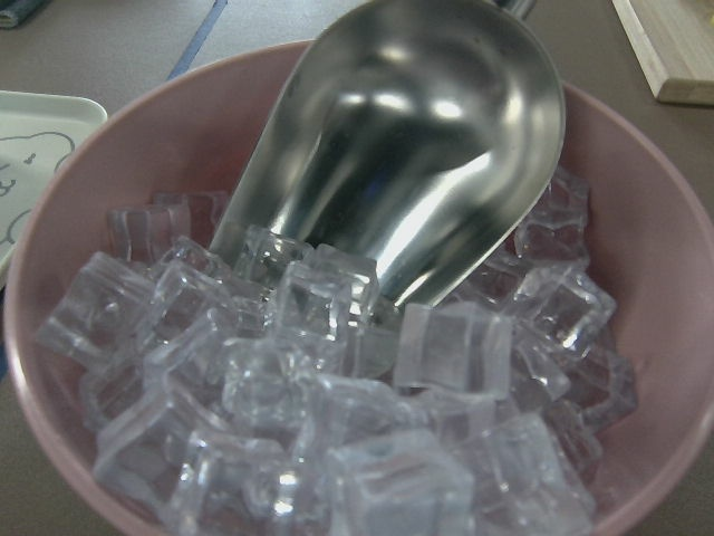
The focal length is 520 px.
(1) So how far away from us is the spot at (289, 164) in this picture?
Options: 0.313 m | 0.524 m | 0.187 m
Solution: 0.187 m
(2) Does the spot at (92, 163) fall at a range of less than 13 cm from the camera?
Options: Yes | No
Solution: No
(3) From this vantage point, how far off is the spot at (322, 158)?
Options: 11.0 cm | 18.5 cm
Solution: 18.5 cm
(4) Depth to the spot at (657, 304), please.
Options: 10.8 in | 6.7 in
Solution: 6.7 in
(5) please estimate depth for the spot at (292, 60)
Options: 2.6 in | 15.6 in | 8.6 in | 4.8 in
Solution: 8.6 in
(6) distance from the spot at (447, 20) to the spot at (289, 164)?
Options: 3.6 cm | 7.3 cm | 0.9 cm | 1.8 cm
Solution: 7.3 cm
